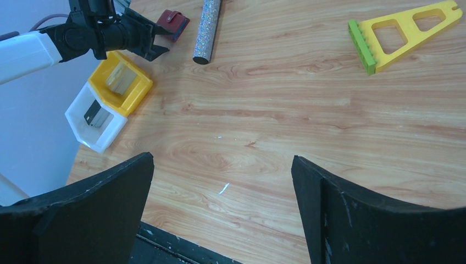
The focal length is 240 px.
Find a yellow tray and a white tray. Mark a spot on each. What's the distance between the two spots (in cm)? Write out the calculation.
Yellow tray: at (144, 82), depth: about 60.8 cm
White tray: at (101, 142), depth: about 62.2 cm
Gap across the image: about 19.4 cm
Depth gap = 62.2 - 60.8 = 1.4 cm
Straight-line distance = sqrt(gap across the image^2 + depth gap^2) = sqrt(19.4^2 + 1.4^2) = 19.5 cm
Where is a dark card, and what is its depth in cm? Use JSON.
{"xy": [92, 113], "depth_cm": 69.2}
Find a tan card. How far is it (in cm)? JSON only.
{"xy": [121, 77], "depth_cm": 67.4}
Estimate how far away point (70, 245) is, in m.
0.073
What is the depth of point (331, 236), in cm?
8.9
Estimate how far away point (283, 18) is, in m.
0.501
